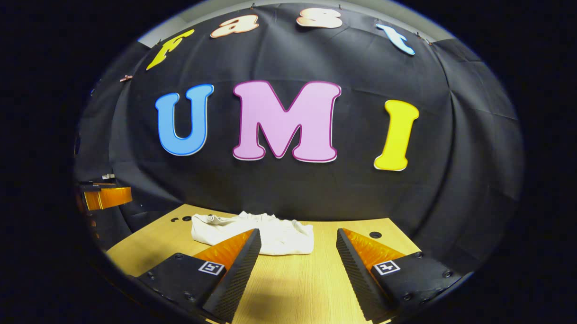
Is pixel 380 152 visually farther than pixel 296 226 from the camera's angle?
No

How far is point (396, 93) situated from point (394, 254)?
625 mm

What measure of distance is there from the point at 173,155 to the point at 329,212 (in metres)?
0.741

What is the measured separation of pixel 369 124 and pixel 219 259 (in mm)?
572

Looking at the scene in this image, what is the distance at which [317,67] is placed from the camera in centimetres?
42.9

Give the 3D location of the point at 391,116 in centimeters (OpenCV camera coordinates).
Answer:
(38.3, -19.9, 45.5)

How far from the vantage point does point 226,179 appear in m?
0.572

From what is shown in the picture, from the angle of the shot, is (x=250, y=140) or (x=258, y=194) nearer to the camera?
(x=250, y=140)

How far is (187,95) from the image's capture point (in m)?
0.438

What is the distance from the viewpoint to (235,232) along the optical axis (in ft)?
1.670

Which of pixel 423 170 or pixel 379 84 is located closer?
pixel 379 84

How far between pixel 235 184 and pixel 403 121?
0.736 m

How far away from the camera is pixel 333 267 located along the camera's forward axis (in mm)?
342

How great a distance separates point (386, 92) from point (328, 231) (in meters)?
0.670

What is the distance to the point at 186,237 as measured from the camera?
42.4 centimetres

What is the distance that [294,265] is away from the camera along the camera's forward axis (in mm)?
358

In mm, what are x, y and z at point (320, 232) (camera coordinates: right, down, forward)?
(126, 323, 548)

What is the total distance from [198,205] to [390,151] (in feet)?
3.084

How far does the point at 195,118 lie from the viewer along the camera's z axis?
47.1cm

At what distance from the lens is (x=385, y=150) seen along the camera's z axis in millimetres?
494

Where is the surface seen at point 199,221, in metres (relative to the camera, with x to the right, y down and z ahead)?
(-0.359, 0.264, 0.490)
